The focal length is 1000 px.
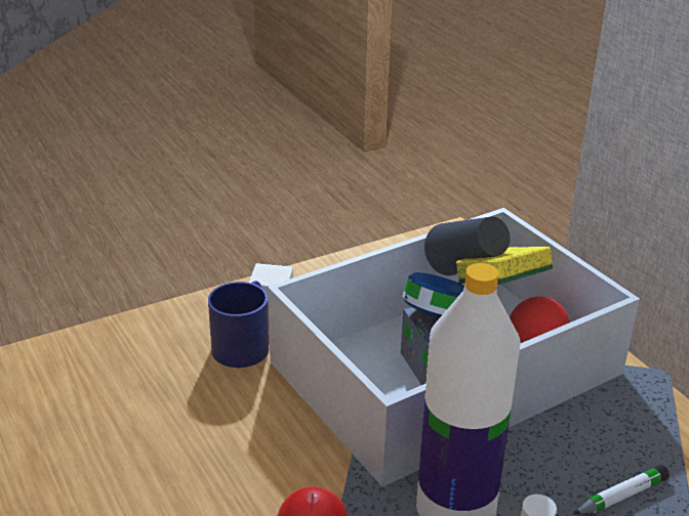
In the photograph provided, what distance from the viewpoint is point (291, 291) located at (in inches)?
49.19

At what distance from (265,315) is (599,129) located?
70.8cm

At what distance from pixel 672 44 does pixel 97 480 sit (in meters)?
1.008

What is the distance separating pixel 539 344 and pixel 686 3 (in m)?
0.598

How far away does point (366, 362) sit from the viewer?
1.297 metres

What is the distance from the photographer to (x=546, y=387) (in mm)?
1206

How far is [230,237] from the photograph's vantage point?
117.28 inches

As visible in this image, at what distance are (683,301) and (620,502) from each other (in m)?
0.567

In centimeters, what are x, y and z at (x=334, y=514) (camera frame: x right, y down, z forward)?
(-1.0, 25.9, 100.4)

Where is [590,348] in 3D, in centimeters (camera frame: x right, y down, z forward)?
(30.2, 11.1, 121.8)

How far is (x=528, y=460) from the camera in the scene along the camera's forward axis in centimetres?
115.6

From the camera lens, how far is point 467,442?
3.229 feet

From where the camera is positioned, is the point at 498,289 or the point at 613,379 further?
the point at 498,289

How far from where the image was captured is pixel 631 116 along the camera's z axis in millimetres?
1578

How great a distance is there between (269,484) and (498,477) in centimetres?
26.0

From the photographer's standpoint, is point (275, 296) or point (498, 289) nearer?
point (275, 296)

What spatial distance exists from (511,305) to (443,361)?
486 mm

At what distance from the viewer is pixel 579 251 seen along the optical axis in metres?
1.780

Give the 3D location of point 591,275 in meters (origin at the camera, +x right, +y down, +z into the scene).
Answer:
(0.318, 0.023, 1.279)

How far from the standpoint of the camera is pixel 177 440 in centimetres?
117.8
